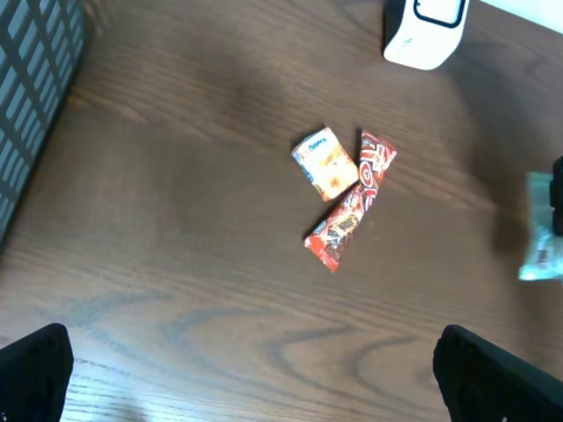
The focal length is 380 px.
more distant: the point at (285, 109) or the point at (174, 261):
The point at (285, 109)
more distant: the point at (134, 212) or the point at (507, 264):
The point at (507, 264)
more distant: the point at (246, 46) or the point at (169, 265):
The point at (246, 46)
